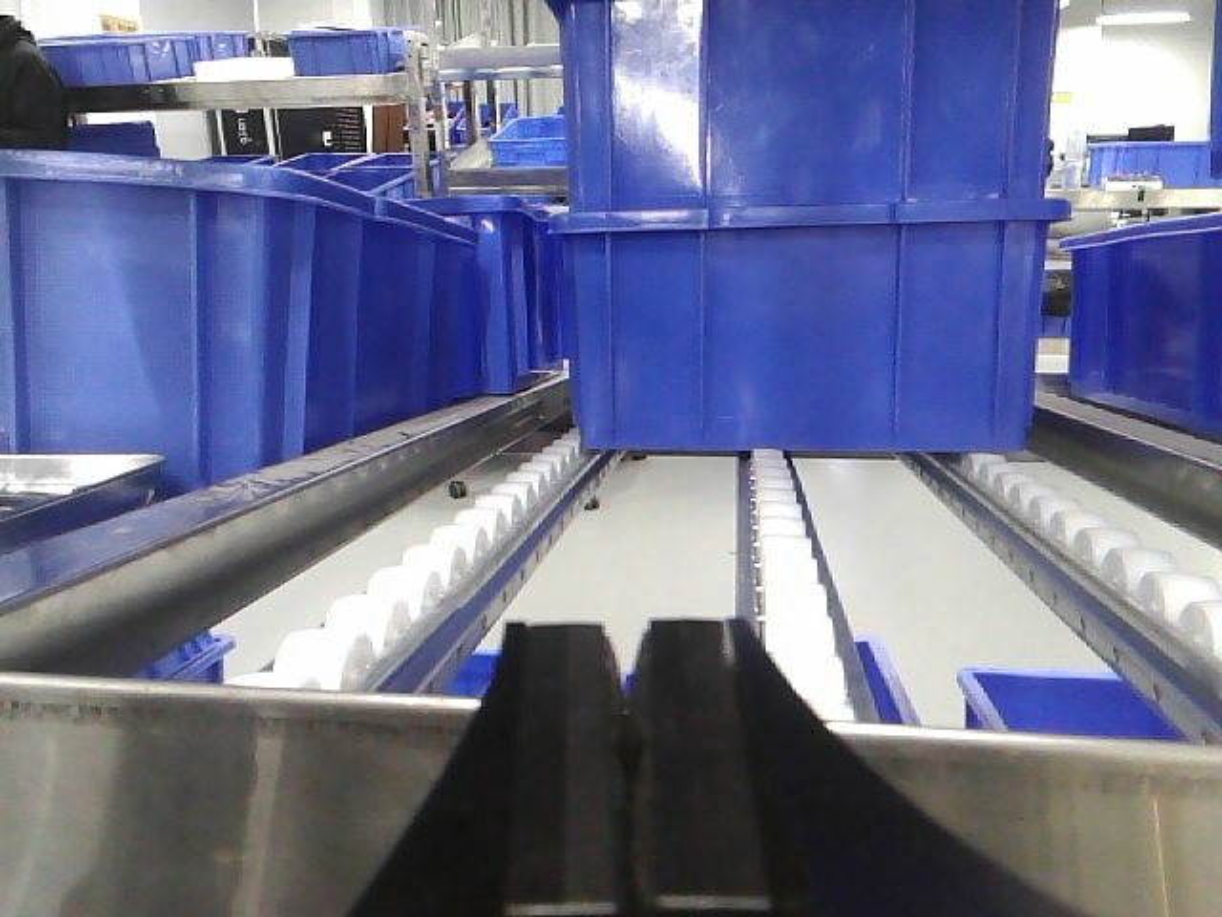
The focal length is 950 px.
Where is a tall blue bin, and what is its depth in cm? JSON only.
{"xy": [802, 249], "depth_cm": 62.1}
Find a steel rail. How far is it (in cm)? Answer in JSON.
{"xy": [231, 801], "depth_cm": 18.1}
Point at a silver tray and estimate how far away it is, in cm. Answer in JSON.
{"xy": [58, 478], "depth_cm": 45.7}
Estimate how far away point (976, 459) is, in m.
0.691
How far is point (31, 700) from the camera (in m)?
0.188
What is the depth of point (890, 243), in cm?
60.5
